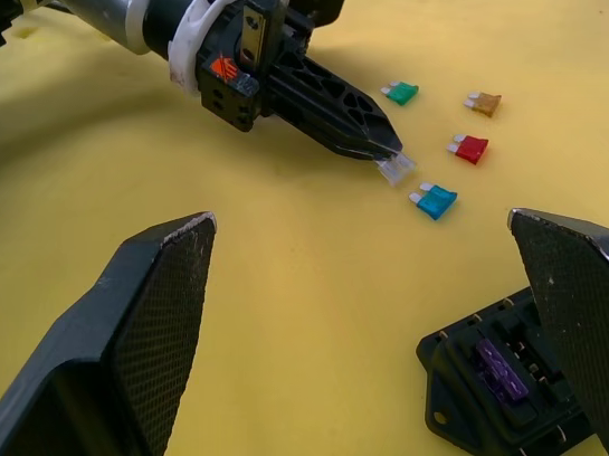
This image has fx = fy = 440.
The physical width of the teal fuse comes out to 0.019 metres.
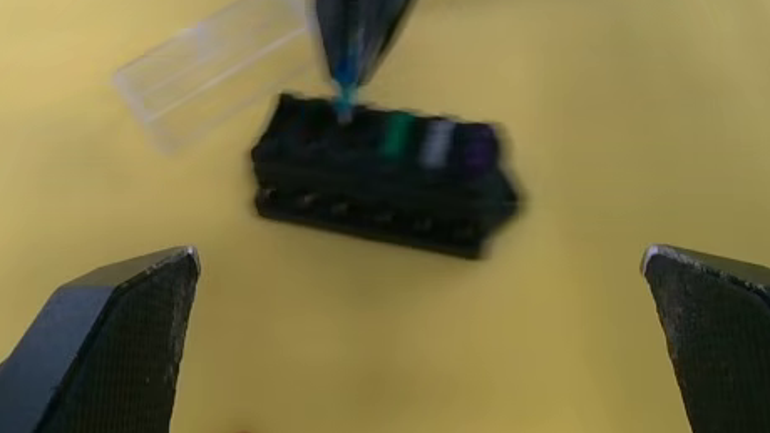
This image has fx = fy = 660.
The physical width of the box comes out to 0.048 metres.
